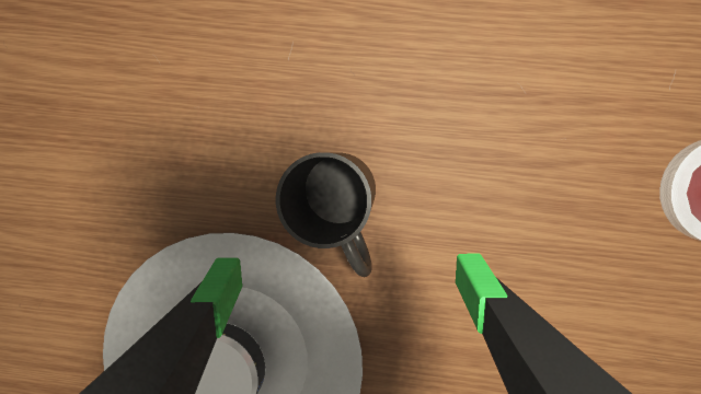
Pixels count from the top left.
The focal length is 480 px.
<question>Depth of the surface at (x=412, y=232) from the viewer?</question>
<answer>Roughly 43.4 cm from the viewpoint.</answer>
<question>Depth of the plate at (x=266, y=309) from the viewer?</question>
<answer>Roughly 44.7 cm from the viewpoint.</answer>
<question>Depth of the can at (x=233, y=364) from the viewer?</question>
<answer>Roughly 41.7 cm from the viewpoint.</answer>
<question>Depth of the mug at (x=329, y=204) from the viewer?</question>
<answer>Roughly 43.3 cm from the viewpoint.</answer>
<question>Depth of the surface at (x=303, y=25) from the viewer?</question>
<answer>Roughly 42.5 cm from the viewpoint.</answer>
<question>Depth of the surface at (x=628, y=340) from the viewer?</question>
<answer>Roughly 42.7 cm from the viewpoint.</answer>
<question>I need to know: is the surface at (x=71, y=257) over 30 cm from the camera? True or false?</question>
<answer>true</answer>
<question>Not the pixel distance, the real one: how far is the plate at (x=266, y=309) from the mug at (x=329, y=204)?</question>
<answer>Straight line: 11.6 cm.</answer>
